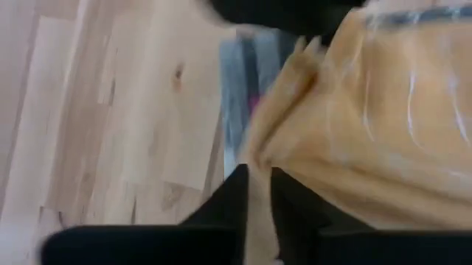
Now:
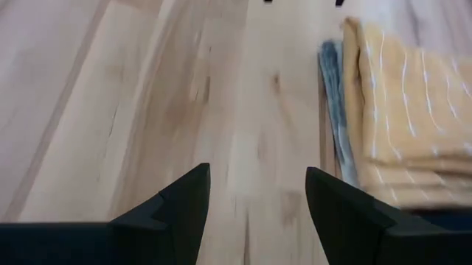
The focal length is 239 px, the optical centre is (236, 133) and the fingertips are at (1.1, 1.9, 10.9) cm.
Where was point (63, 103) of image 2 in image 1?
[19, 114]
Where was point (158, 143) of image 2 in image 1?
[76, 139]
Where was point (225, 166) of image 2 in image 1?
[121, 158]
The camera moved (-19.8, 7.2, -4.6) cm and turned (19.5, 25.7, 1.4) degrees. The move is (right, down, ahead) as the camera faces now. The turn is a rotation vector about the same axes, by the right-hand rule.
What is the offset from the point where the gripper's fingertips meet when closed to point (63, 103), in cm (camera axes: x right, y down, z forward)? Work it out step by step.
Same point in image 1: (19, 114)
Lens distortion: small
Corrected for the turn = (19, 114) rotated by (-19.5, -25.7, -1.4) degrees = (-384, 236)
Shift in x = -384 - 63 = -447 px
Pixels from centre = -384 - 236 = -620 px
Depth = (focal length * move right - pixels from centre * move ahead) / shift = (239 * (-19.8) - (-620) * (-4.6)) / (-447) = (-4732.2 - 2852) / (-447) = -7584.2 / (-447) = 17.0 cm
Right of the camera = (x - centre x) * depth / focal length = (63 - 236) * 17.0 / 239 = -12.3 cm
Down from the camera = (y - centre y) * depth / focal length = (103 - 133) * 17.0 / 239 = -2.1 cm
Offset = (right, down, depth) - fingertips = (-12.3, -2.1, 17.0) - (1.1, 1.9, 10.9) = (-13.4, -4.0, 6.1) cm
Between the fingers? no
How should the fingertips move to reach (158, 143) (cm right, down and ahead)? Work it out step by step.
Same point in image 1: (76, 139)
Lens distortion: small
Corrected for the turn = (76, 139) rotated by (-19.5, -25.7, -1.4) degrees = (-208, 271)
Shift in x = -208 - 158 = -366 px
Pixels from centre = -208 - 236 = -444 px
Depth = (focal length * move right - pixels from centre * move ahead) / shift = (239 * (-19.8) - (-444) * (-4.6)) / (-366) = (-4732.2 - 2042.4) / (-366) = -6774.6 / (-366) = 18.5 cm
Right of the camera = (x - centre x) * depth / focal length = (158 - 236) * 18.5 / 239 = -6.0 cm
Down from the camera = (y - centre y) * depth / focal length = (143 - 133) * 18.5 / 239 = 0.8 cm
Offset = (right, down, depth) - fingertips = (-6.0, 0.8, 18.5) - (1.1, 1.9, 10.9) = (-7.1, -1.1, 7.6) cm
Between the fingers? no
